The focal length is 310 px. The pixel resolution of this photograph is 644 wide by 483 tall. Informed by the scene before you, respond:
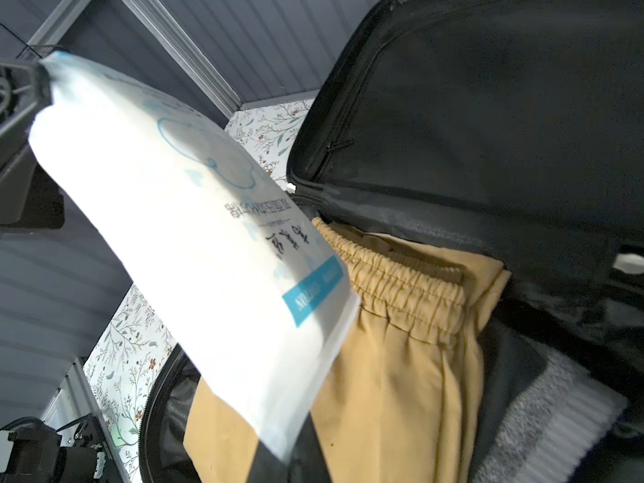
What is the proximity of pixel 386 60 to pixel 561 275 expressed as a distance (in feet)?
1.078

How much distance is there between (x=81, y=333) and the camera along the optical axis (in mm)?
677

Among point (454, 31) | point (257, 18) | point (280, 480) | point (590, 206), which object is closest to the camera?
point (280, 480)

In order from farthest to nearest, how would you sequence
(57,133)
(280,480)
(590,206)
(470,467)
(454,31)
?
(454,31)
(590,206)
(470,467)
(57,133)
(280,480)

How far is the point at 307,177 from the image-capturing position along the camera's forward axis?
1.203 ft

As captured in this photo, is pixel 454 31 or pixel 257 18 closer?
pixel 454 31

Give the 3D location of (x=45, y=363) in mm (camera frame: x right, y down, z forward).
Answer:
(-633, 263, 630)

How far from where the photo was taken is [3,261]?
54.7 centimetres

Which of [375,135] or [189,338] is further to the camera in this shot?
[375,135]

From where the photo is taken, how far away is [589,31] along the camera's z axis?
0.954ft

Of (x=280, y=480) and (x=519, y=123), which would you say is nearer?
(x=280, y=480)

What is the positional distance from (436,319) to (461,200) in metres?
0.107

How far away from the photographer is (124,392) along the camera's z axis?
526mm

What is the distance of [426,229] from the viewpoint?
0.256m

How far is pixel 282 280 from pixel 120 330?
28.12 inches

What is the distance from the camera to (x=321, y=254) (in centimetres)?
10.7

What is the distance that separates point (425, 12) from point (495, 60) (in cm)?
15.3

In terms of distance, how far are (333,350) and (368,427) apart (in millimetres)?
160

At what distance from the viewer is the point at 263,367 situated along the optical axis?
0.254ft

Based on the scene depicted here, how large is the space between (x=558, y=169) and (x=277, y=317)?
25.7 centimetres

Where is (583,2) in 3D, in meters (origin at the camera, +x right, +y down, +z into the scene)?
(0.240, -0.207, 0.311)

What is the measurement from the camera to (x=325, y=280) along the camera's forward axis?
0.319 ft

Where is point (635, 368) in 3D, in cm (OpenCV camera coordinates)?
(18.1, 6.9, 19.7)
